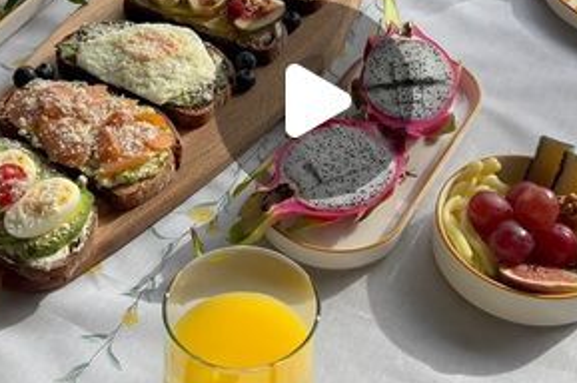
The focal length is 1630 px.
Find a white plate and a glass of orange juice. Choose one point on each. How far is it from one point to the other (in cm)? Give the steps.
White plate: pixel (386, 214), depth: about 109.1 cm
Glass of orange juice: pixel (238, 372), depth: about 85.7 cm
Offset across the image: about 11.0 cm
Depth offset = 109.1 - 85.7 = 23.4 cm
Straight-line distance = sqrt(offset across the image^2 + depth offset^2) = sqrt(11.0^2 + 23.4^2) = 25.9 cm
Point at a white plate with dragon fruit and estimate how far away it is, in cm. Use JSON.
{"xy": [364, 156], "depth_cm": 109.9}
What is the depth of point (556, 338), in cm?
102.3
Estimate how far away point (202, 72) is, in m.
1.161
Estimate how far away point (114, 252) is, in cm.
107.5
